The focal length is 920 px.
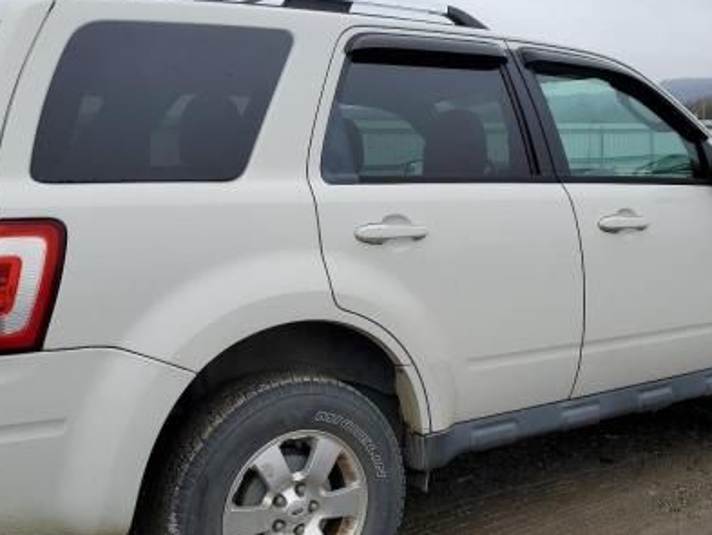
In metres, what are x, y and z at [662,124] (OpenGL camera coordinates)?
(1.35, 0.63, -4.10)

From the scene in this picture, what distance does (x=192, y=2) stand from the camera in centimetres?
283

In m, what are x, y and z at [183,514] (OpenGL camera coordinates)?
(-0.49, -0.71, -2.60)

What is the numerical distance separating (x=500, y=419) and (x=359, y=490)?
70 centimetres

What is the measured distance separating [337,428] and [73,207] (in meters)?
1.04

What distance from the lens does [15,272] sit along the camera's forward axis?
238 centimetres

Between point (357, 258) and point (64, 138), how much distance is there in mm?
950

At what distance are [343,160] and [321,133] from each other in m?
0.12

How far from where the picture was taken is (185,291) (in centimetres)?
259

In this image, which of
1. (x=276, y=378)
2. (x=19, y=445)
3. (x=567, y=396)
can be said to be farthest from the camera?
(x=567, y=396)

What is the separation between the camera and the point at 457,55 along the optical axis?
3402mm

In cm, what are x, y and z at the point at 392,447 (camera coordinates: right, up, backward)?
(12, -59, -298)

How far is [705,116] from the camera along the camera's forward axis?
14694 millimetres

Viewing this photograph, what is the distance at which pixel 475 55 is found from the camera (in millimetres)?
3443

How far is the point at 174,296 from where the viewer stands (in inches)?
101

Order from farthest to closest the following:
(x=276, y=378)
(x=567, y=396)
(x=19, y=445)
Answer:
1. (x=567, y=396)
2. (x=276, y=378)
3. (x=19, y=445)

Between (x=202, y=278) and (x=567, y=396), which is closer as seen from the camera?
(x=202, y=278)

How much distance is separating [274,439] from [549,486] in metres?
1.89

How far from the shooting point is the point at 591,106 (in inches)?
152

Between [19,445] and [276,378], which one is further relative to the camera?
[276,378]

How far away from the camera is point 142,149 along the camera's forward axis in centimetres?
265

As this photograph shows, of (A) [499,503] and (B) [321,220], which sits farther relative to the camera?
(A) [499,503]

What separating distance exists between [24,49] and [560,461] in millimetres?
3141
